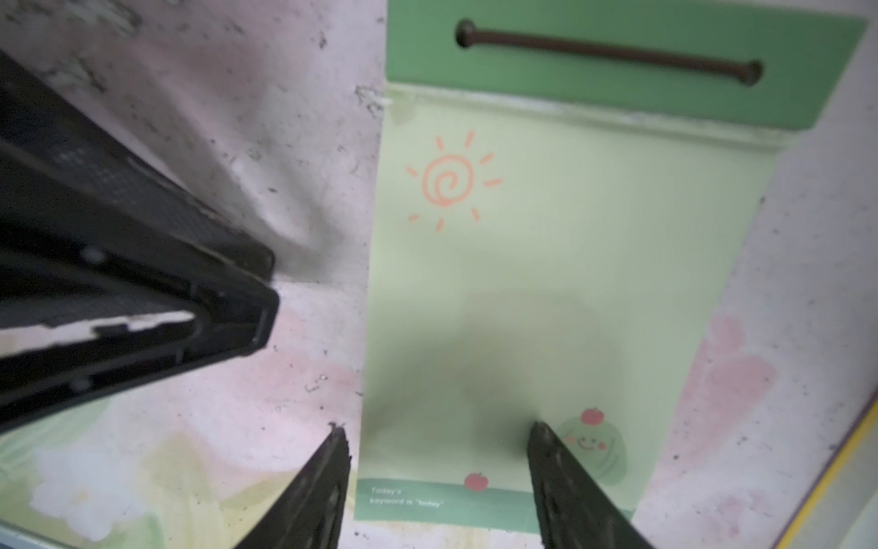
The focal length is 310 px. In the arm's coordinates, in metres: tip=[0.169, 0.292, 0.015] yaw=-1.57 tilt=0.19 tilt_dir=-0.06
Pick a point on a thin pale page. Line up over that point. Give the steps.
Thin pale page: pixel (562, 222)
Spot straight below the gripper: (436, 445)
Error right in the picture ~ 0.030 m
Error up in the picture ~ 0.065 m
Picture right, in the arm's axes = (cos(yaw), sin(yaw)) = (cos(-1.57), sin(-1.57)) = (0.001, -1.000)
Picture up, in the arm's axes = (-sin(yaw), cos(yaw)) = (1.000, 0.001)
Move = error right * picture right + error up * picture up = 0.030 * (0.001, -1.000) + 0.065 * (1.000, 0.001) = (0.065, -0.030) m
Goal = tip + move = (0.169, 0.292) + (0.065, -0.030) = (0.234, 0.262) m
Length of the move = sqrt(0.065**2 + (-0.030)**2) = 0.072 m
Lined up to begin with (within 0.02 m)? 0.072 >= 0.02, so no
